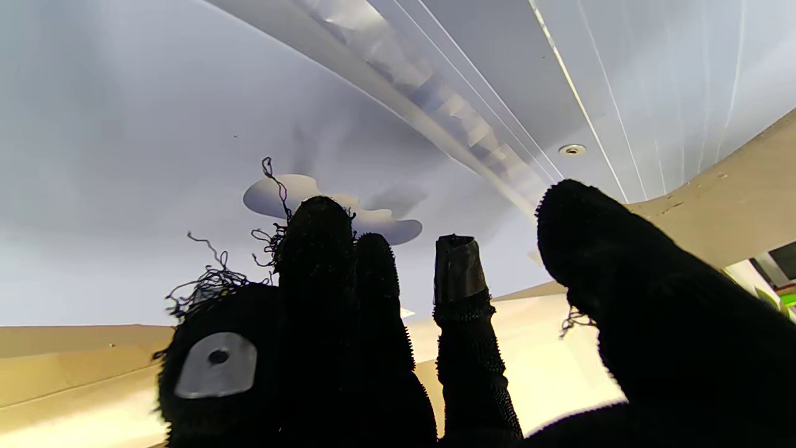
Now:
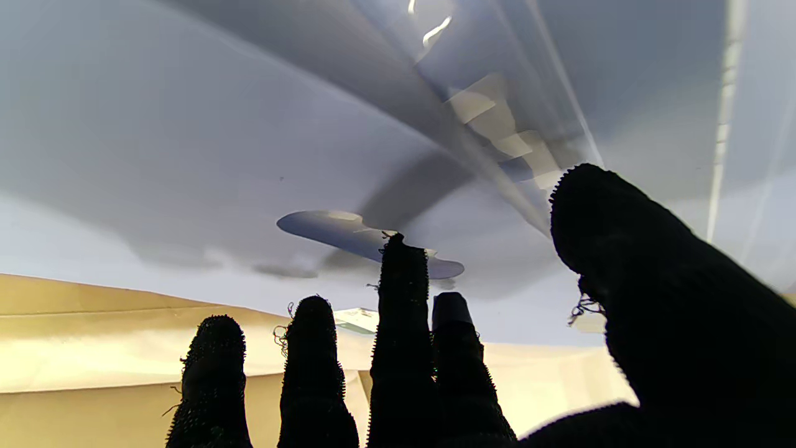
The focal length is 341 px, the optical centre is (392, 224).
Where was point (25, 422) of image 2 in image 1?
out of view
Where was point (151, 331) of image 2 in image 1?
[146, 391]
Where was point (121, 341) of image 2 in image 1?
[116, 409]
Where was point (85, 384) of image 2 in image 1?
out of view
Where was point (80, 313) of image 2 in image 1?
[67, 391]
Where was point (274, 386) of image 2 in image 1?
hidden
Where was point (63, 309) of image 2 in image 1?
[47, 390]
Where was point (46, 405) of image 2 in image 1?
out of view
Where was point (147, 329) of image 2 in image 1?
[142, 390]
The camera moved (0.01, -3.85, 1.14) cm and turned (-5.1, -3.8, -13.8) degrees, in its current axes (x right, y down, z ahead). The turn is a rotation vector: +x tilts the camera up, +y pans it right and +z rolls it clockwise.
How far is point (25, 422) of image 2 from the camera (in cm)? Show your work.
Same point in image 1: out of view, so can't triangulate
Depth ≈ 31.5 cm
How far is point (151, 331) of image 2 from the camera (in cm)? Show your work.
Same point in image 1: (146, 391)
Lens distortion: small
Without the rotation = (146, 391) rotated by (5.1, 3.8, 13.8) degrees = (159, 293)
Shift in y = 293 - 331 = -38 px
Pixels from centre = 293 - 224 = 69 px
Depth = (focal length · move down - pixels from centre · move ahead) / shift = (341 · (-3.85) - 69 · 1.14) / (-38) = (-1312.85 - 78.66) / (-38) = -1391.51 / (-38) = 36.6 cm
